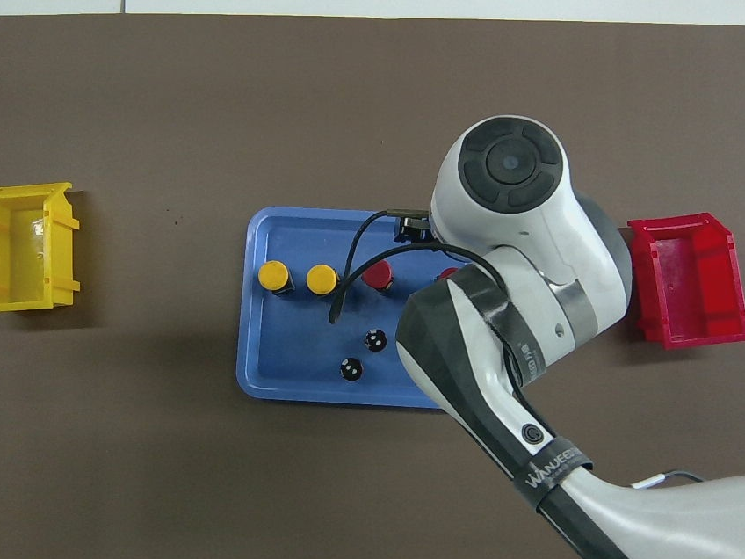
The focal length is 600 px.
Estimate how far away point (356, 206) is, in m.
0.871
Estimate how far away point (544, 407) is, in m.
0.841
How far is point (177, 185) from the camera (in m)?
0.877
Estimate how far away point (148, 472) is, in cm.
82.3
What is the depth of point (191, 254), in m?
0.863
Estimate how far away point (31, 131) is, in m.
0.882
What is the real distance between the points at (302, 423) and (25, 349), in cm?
40.3
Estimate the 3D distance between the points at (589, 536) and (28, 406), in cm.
77.9
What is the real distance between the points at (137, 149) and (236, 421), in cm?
41.8
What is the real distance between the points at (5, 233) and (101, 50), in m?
0.299
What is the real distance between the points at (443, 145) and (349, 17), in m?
0.240
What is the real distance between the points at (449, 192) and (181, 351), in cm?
55.9
